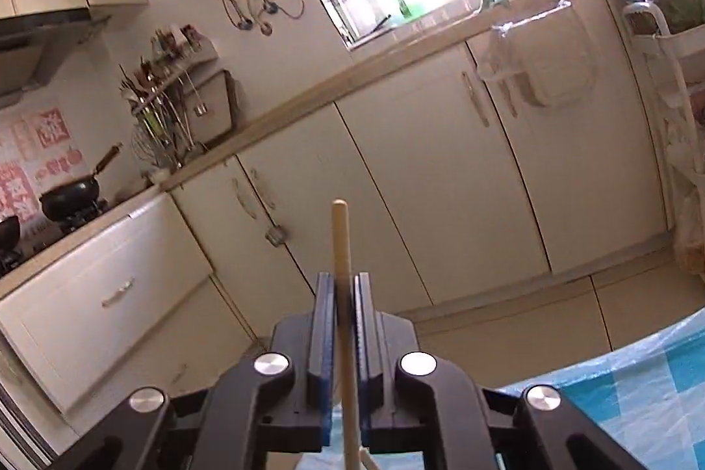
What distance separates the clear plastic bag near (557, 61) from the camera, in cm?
approximately 68.8 cm
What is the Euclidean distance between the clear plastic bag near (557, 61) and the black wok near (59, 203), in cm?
approximately 156.5 cm
